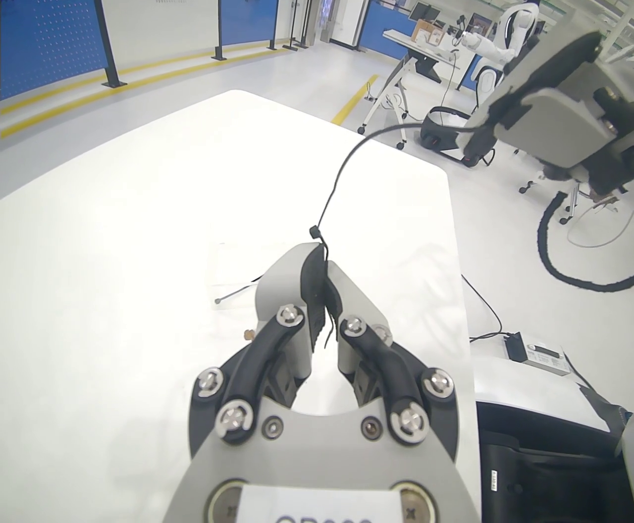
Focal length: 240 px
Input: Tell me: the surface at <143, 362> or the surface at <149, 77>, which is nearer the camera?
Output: The surface at <143, 362>.
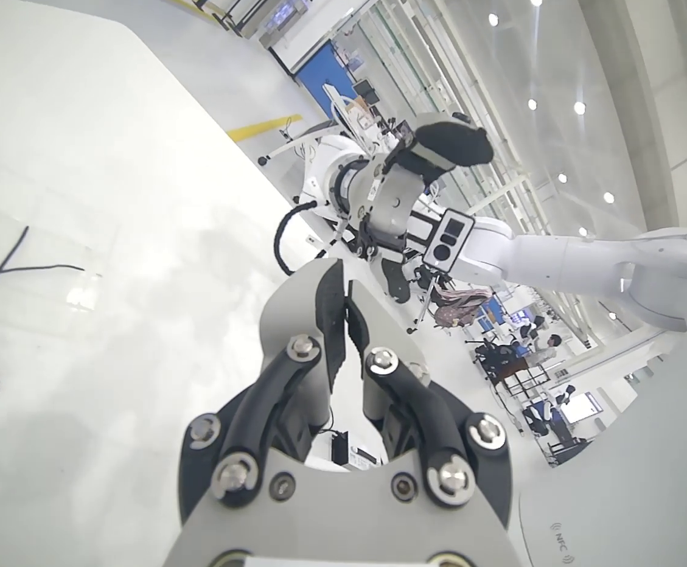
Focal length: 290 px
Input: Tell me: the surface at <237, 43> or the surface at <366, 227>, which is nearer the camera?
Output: The surface at <366, 227>.
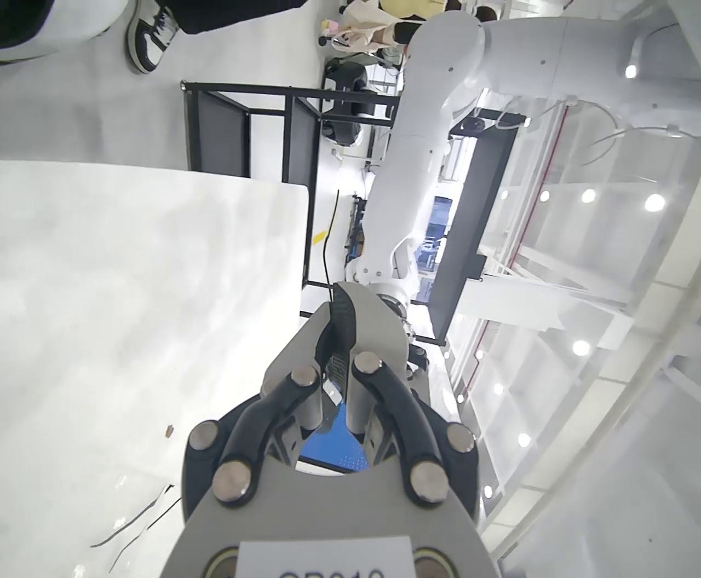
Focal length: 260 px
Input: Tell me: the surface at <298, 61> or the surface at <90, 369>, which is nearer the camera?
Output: The surface at <90, 369>.
